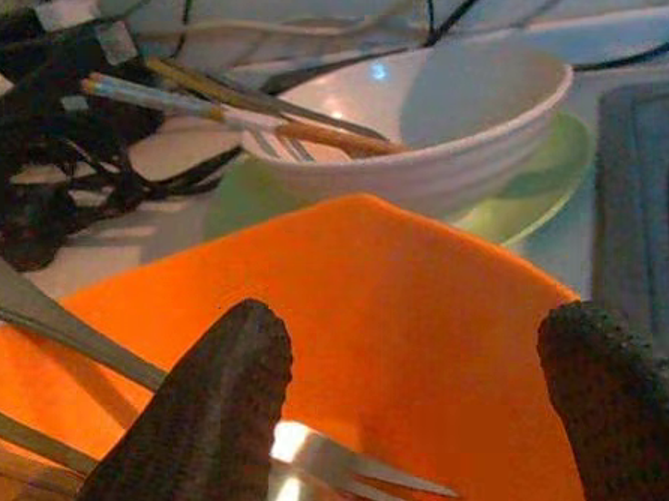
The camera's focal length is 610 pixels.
Guess how far the point at (666, 165) is from the lens.

about 32.8cm

Is the point at (276, 372) set back farther from the camera than the point at (518, 294)? (Y/N)

N

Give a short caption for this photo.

Gripper over cutlery and tableware

For this image, determine the depth of the fork at (357, 483).

about 16.6cm

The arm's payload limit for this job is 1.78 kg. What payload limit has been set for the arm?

The payload limit is 1.78 kg.

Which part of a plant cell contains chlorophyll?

The chloroplast

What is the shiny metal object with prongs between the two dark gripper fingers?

It is a fork.

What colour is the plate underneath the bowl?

Light green

